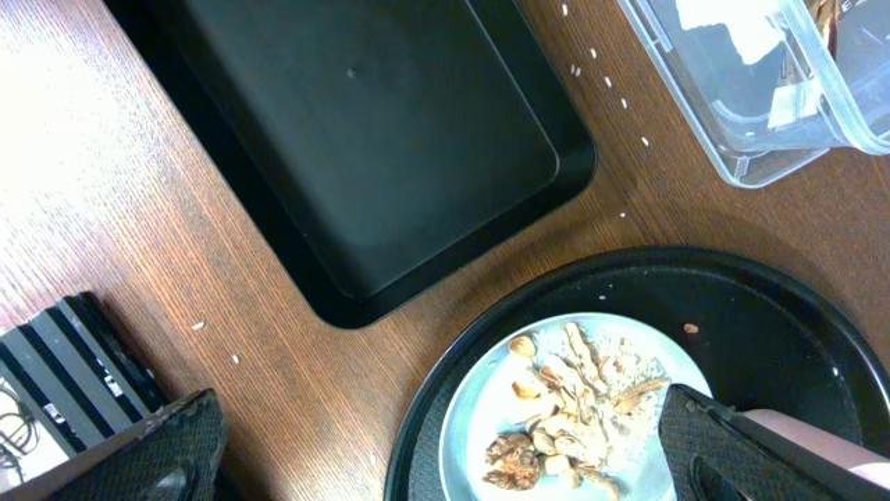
Operator: If this photo were flipped top-to-bottom, on which side of centre would the shallow black tray @ <783, 356> be: left or right? Format: JSON
Robot: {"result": "right"}
Operator: Suppose the lens faces south horizontally: is the shallow black tray @ <783, 356> more to the west or east of the image centre? Format: JSON
Robot: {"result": "west"}
